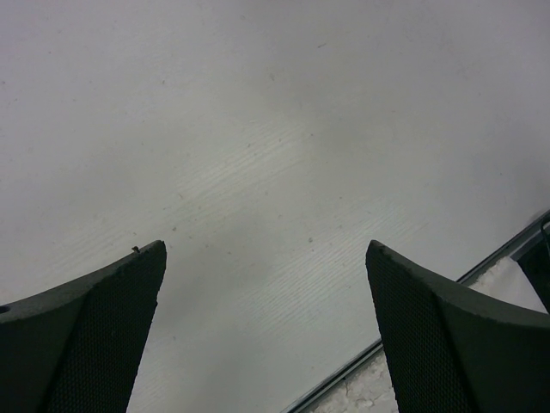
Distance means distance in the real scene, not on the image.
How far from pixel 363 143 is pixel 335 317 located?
17.0cm

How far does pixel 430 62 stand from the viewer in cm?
35.6

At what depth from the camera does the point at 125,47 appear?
0.982ft

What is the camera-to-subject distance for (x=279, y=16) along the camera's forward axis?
33.0 cm

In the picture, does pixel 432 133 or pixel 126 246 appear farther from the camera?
pixel 432 133

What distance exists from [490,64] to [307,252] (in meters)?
0.30

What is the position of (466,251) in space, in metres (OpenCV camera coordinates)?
(0.191, 0.044, 0.342)

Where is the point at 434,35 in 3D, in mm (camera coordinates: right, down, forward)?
(167, -189, 361)

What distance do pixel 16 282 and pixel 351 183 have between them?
0.30m

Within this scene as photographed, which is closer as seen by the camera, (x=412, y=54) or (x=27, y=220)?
(x=27, y=220)

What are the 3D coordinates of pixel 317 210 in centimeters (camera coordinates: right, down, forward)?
(3.5, 0.1, 31.8)

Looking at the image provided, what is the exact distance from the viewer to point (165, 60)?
12.01 inches

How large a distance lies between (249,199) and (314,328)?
0.434ft

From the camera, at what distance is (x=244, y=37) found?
0.32m

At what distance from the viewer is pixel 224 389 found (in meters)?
0.29

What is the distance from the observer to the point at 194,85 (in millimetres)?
308

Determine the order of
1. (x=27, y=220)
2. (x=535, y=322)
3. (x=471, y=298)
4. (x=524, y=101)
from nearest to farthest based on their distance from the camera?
(x=535, y=322)
(x=471, y=298)
(x=27, y=220)
(x=524, y=101)

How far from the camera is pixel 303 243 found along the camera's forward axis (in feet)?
1.02

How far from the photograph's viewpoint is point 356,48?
342mm

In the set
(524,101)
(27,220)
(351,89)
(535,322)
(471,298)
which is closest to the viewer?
(535,322)

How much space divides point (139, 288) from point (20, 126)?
25.0 centimetres

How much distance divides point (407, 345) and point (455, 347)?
28 mm

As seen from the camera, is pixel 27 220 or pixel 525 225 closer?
pixel 27 220
